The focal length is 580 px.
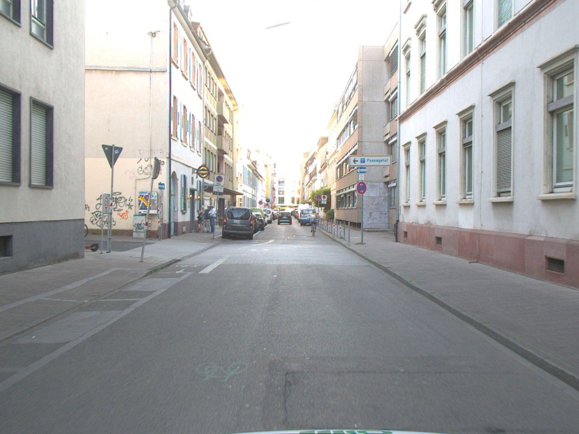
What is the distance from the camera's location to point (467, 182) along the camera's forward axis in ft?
59.2

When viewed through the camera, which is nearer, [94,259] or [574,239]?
[574,239]

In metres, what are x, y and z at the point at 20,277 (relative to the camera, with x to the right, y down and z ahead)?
(-5.78, 1.24, 12.82)

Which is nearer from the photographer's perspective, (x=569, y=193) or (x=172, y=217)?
(x=569, y=193)

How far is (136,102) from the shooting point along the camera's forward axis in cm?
2953

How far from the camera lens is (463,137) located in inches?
713

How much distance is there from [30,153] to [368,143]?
34.5m

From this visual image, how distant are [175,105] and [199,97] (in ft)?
25.7

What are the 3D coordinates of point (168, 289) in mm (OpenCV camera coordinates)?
(-2444, 1393, 11928)

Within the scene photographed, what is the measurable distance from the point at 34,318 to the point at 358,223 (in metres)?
40.9

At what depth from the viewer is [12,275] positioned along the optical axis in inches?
513

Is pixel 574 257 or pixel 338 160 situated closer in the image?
pixel 574 257

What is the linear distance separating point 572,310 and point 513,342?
78.8 inches

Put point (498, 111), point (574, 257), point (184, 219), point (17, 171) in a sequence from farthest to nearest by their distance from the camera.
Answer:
point (184, 219) → point (498, 111) → point (17, 171) → point (574, 257)

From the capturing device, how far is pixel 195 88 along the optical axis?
3750 centimetres

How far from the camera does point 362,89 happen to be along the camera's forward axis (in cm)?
4601

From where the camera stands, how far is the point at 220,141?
50.1 metres

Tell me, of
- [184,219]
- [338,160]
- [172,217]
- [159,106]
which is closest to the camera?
[159,106]

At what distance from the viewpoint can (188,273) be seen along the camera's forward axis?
14931 millimetres

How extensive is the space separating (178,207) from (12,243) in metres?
19.3

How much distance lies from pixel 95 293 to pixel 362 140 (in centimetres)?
3642

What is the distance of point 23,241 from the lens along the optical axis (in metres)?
13.9

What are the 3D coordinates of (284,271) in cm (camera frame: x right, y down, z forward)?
(-12, 135, 1525)
